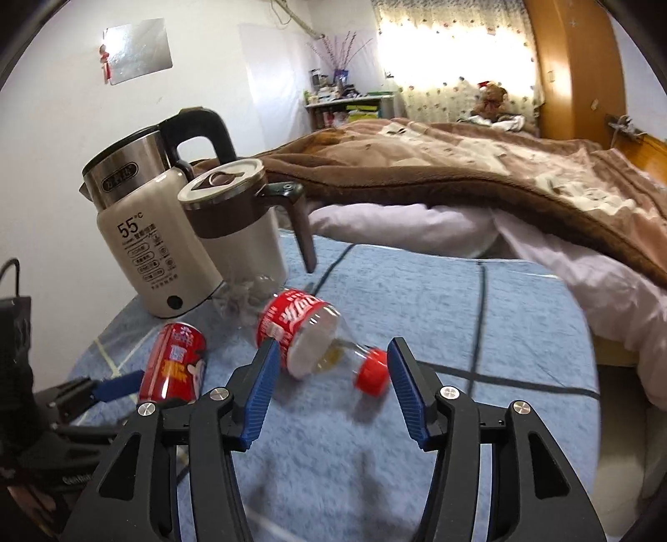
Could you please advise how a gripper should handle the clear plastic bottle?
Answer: Grip it gently around the middle so that the thin plastic isn't crushed.
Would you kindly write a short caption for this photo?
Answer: A gripper reaches over a blue-covered table holding drinks and two jugs, with a bed behind it.
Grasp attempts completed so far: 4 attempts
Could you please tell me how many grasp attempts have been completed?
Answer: So far, 4 attempts have been completed.
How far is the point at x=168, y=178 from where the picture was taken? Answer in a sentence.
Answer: The point at x=168, y=178 lies at roughly 8.4 in from the camera.
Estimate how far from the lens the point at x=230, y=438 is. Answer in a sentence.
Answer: In this image, the depth of the point at x=230, y=438 is roughly 2.4 in.
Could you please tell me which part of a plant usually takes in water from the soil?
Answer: The roots
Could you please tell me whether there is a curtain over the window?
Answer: Yes, there is.
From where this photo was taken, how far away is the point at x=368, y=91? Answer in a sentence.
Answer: The point at x=368, y=91 sits 76.3 in from the camera.
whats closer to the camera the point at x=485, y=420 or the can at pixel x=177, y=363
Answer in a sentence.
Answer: Of the point at x=485, y=420 and the can at pixel x=177, y=363, the lower depth value goes to the point at x=485, y=420.
